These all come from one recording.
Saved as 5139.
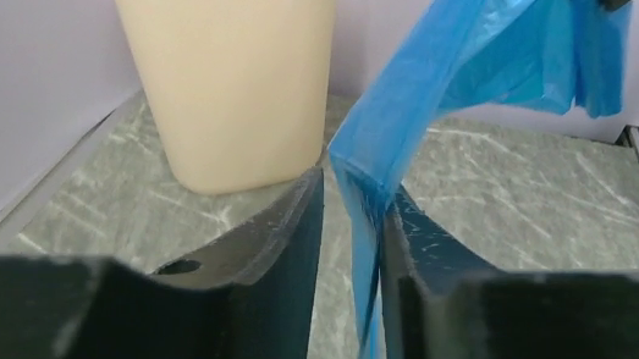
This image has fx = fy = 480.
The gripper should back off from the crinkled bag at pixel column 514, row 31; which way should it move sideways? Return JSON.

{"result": "left"}

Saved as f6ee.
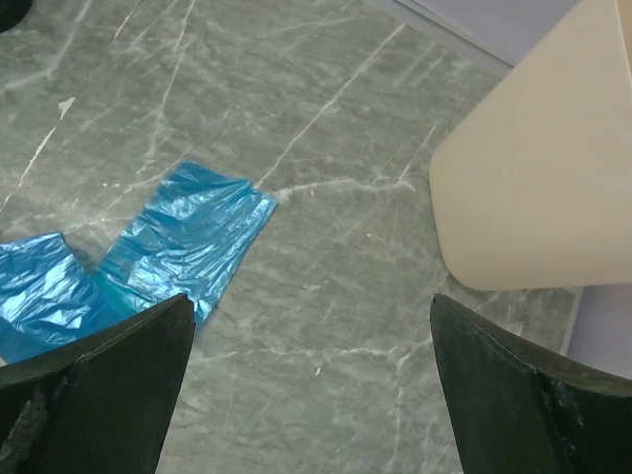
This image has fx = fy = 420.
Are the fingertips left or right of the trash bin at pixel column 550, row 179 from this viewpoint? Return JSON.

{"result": "left"}

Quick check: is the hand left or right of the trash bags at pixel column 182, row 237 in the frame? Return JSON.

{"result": "right"}

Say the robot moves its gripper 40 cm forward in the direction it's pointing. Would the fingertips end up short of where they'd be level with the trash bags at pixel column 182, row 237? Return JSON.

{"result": false}

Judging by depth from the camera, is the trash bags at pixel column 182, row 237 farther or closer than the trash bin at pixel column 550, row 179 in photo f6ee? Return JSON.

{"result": "farther"}

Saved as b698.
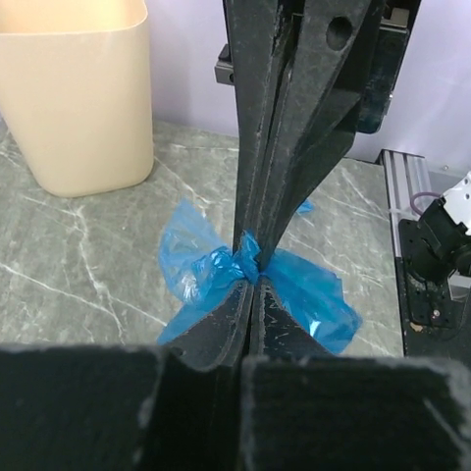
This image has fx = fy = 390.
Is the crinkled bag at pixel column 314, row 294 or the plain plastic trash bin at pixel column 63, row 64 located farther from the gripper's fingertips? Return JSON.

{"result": "plain plastic trash bin"}

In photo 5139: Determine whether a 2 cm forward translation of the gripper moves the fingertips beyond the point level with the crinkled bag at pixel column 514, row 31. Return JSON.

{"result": false}

